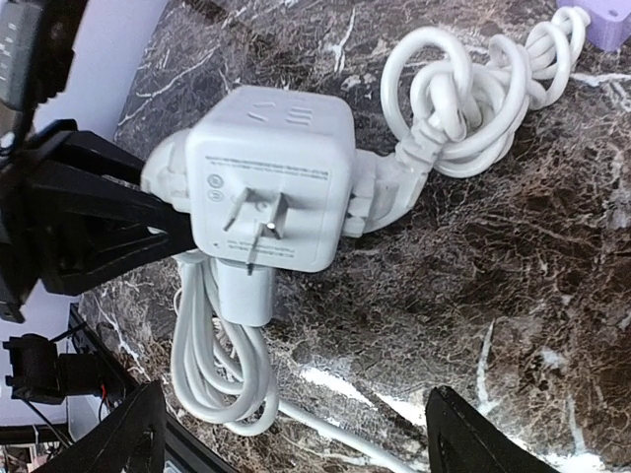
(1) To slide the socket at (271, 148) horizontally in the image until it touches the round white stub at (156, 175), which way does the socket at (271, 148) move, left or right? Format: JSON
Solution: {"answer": "left"}
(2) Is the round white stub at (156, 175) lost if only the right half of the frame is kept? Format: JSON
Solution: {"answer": "yes"}
